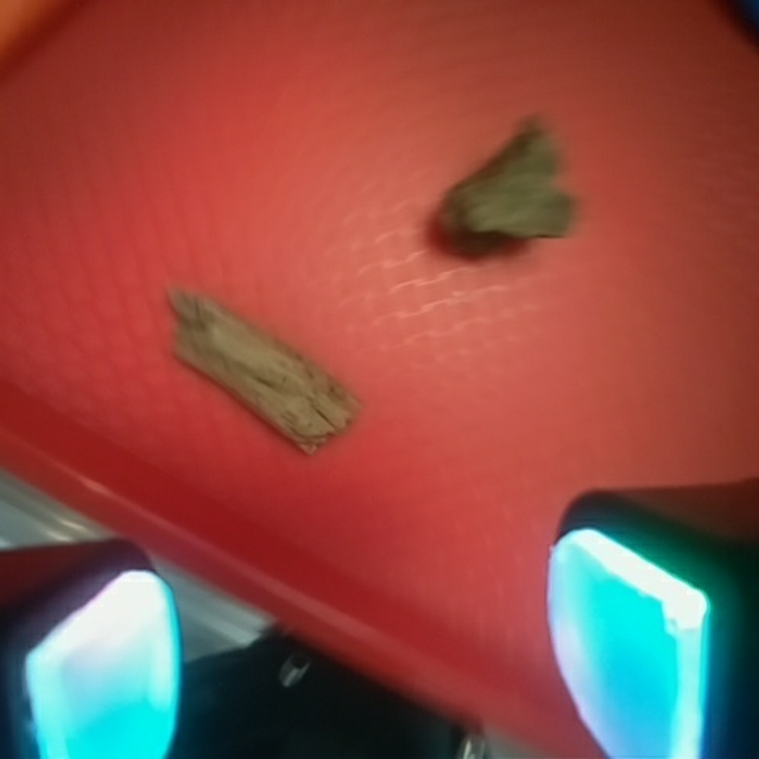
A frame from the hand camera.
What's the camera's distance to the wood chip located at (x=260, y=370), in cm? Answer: The wood chip located at (x=260, y=370) sits about 18.1 cm away.
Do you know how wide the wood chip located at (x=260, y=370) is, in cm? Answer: Best guess: 2.4 cm.
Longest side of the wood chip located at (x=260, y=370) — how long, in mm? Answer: Looks like 74 mm.
